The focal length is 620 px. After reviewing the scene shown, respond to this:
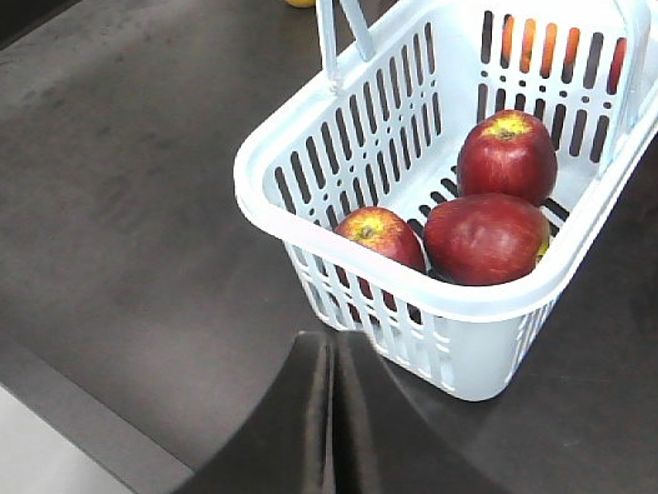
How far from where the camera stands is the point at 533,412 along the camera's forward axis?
386mm

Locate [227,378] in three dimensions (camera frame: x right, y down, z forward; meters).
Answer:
(-0.070, 0.091, 0.433)

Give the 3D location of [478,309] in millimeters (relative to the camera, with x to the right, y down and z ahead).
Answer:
(65, 27, 272)

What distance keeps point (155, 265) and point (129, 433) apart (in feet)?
0.52

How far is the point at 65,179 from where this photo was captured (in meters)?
0.61

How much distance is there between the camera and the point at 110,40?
790mm

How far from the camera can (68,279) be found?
50.9 centimetres

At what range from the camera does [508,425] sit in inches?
15.07

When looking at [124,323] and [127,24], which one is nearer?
[124,323]

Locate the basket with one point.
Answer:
(292, 201)

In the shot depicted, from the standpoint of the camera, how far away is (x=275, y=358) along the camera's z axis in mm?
441

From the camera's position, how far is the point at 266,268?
19.63 inches

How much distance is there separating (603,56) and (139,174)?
41.9 centimetres

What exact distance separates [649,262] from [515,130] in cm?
13.9

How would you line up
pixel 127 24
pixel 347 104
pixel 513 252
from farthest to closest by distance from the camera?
pixel 127 24
pixel 347 104
pixel 513 252

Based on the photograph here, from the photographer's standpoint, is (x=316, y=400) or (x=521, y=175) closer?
(x=316, y=400)

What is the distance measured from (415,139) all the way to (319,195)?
127mm

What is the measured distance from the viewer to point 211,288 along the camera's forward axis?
49.1 centimetres
